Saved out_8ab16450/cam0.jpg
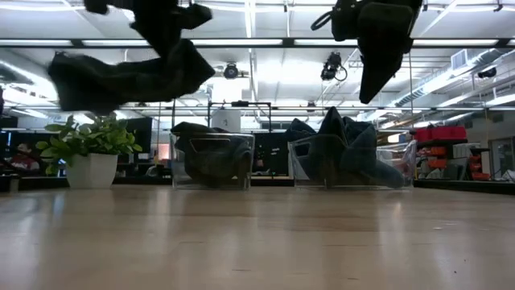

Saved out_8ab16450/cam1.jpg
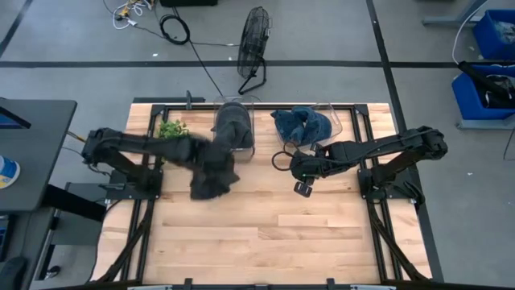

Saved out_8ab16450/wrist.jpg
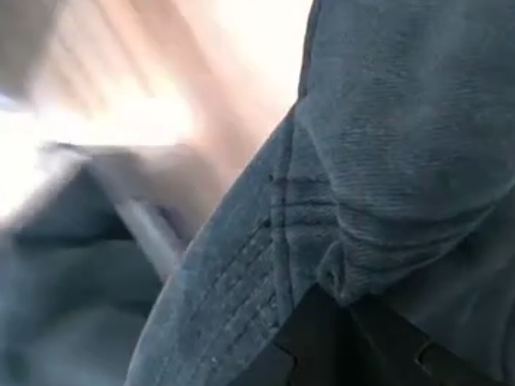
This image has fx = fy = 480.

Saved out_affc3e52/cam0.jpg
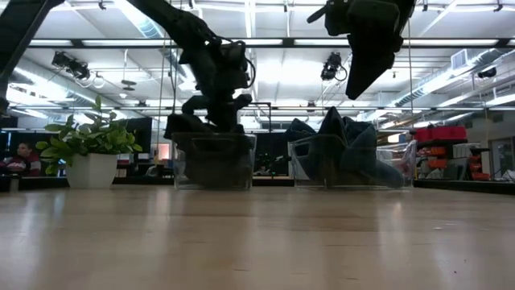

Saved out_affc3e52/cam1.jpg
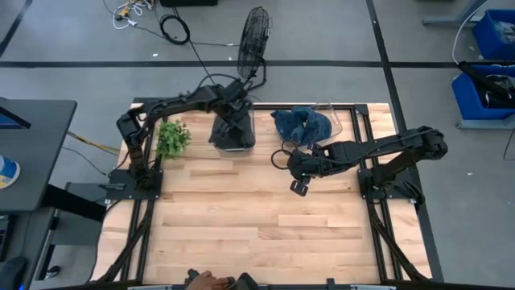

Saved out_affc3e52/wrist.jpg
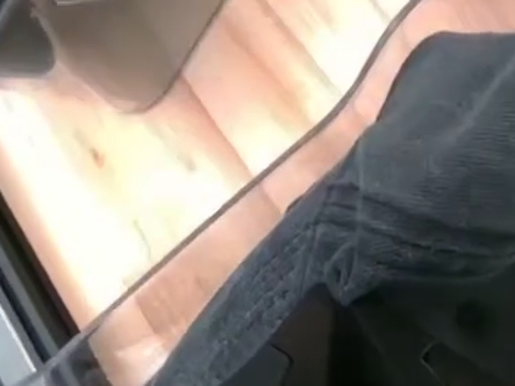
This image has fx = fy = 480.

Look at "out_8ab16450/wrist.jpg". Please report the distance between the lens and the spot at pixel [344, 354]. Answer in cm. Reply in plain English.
Roughly 8.4 centimeters.
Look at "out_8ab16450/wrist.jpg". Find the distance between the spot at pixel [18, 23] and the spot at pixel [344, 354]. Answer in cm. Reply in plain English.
It comes to 38.2 centimeters.
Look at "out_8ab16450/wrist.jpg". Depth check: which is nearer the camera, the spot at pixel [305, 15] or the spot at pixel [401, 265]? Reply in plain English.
The spot at pixel [401, 265] is in front.
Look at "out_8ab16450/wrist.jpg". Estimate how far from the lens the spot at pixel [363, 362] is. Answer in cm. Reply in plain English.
Roughly 7.6 centimeters from the viewpoint.
